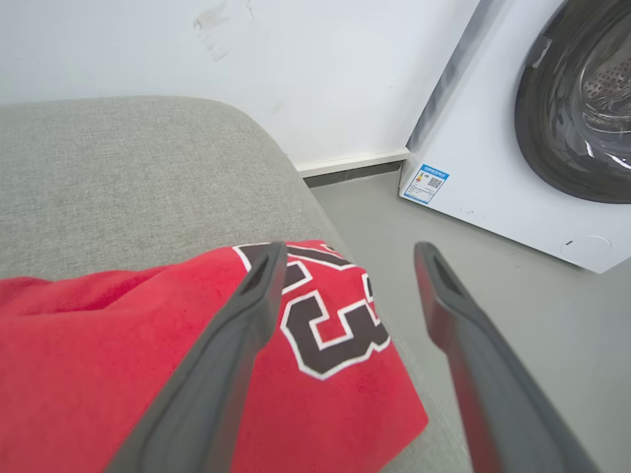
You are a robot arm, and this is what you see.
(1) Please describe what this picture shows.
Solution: Two dark gripper fingers reach toward a red cloth item with black and white markings lying on a grey fabric surface, with a white front-loading washing machine on the grey floor to the right.
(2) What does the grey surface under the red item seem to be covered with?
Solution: Woven fabric
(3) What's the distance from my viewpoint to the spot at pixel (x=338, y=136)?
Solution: Estimated at 67.8 cm.
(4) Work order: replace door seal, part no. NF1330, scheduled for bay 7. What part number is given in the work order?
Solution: NF1330
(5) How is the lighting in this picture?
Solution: The scene is brightly and evenly lit, with no harsh shadows.
